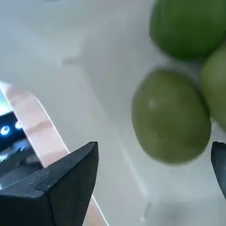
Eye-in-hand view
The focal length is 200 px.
gripper-frame in-plane TCP move to the green lime at column 170, row 116: right: 0.9 centimeters, up: 1.5 centimeters
the green lime at column 170, row 116 offset from the gripper tips along pointing direction: 1.3 centimeters
